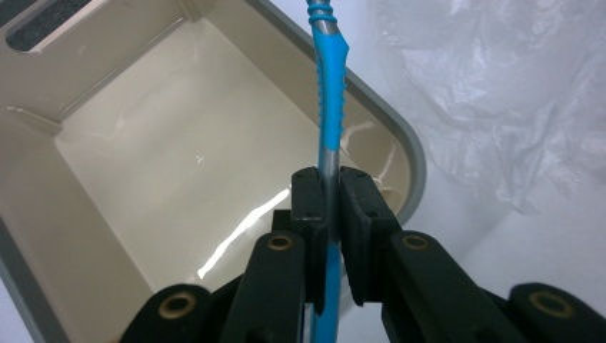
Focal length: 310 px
The blue toothbrush at <329, 92> sits 8.5 cm from the camera.
The camera sees the beige bin at <143, 143> at a depth of 25.6 cm.
Along the camera's viewing axis, pixel <550, 37> is 24.3 cm out.
Relative to the camera, pixel <247, 182> sits at a depth of 23.7 cm.
